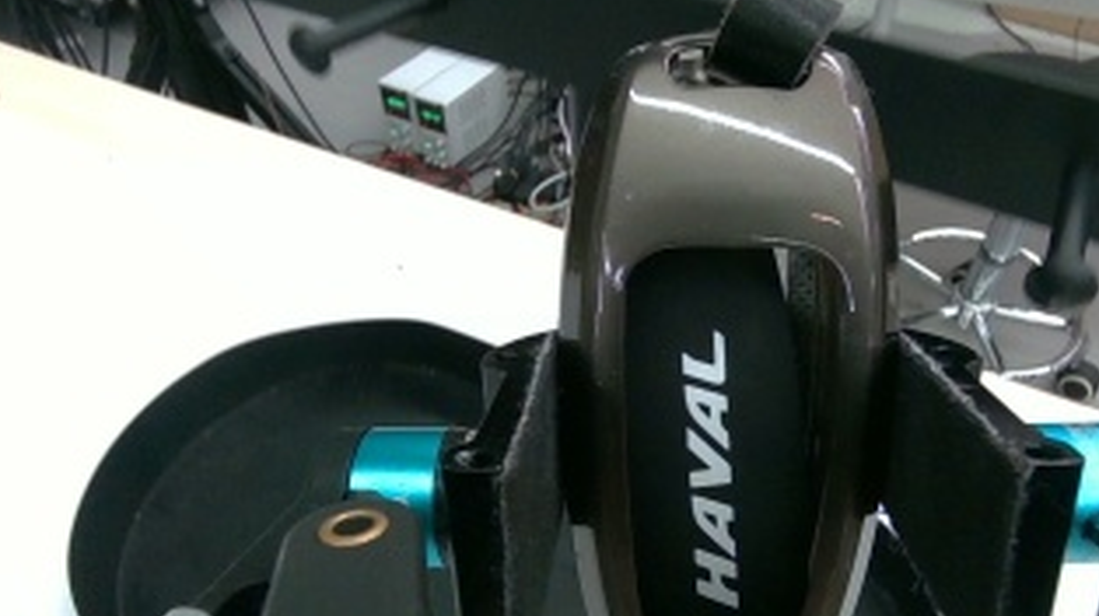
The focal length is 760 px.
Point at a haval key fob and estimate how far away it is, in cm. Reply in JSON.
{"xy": [729, 316], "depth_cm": 8.1}
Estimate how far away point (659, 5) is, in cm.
14.3
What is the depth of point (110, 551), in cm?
25.9
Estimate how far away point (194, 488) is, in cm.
28.6
